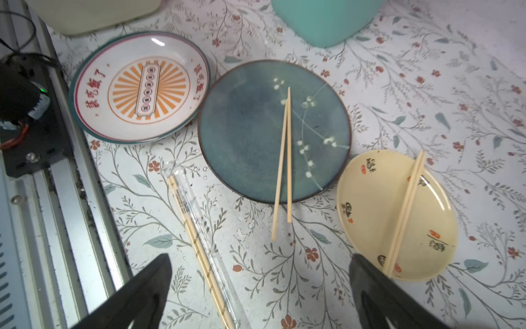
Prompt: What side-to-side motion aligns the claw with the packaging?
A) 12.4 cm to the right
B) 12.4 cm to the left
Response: B)

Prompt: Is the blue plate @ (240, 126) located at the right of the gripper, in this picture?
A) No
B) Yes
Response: A)

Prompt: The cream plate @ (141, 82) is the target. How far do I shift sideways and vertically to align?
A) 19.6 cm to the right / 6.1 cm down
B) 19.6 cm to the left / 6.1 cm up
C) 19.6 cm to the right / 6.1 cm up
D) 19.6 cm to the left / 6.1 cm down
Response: B)

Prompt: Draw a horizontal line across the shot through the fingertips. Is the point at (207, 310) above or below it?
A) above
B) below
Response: B)

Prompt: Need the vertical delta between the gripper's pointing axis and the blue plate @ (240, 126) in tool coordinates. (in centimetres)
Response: 0.9 cm up

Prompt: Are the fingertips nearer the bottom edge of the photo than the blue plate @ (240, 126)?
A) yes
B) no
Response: A)

